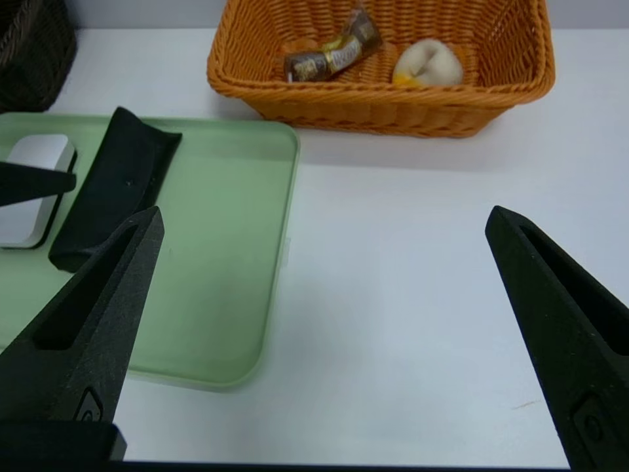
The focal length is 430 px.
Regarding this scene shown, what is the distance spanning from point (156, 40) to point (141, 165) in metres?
0.238

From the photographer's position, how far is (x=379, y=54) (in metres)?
0.484

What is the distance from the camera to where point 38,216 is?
0.391 m

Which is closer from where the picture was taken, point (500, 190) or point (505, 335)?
point (505, 335)

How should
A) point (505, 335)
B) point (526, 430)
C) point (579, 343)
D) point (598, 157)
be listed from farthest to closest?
point (598, 157), point (505, 335), point (526, 430), point (579, 343)

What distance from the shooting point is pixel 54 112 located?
19.44 inches

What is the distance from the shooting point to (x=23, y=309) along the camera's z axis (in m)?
0.375

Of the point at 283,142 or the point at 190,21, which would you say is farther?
the point at 190,21

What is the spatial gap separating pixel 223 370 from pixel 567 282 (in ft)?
0.971

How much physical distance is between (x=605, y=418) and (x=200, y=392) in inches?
12.31

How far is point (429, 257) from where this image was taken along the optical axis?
1.248 ft

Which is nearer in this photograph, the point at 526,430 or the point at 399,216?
the point at 526,430

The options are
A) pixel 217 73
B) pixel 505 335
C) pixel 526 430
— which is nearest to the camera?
pixel 526 430

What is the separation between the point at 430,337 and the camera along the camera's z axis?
1.141 feet

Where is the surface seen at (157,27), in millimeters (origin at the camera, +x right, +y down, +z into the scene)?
(-209, -278, 552)

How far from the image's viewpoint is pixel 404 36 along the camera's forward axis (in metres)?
0.486

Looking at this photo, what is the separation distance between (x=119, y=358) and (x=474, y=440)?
0.984 feet

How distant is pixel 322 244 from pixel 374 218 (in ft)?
0.182

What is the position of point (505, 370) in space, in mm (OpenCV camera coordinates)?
(146, 103, 334)

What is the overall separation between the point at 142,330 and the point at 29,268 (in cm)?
14.1

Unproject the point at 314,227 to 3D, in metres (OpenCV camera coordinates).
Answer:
(-0.001, -0.008, 0.401)

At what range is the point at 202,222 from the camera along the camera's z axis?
408 millimetres

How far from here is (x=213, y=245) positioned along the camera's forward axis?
396 millimetres
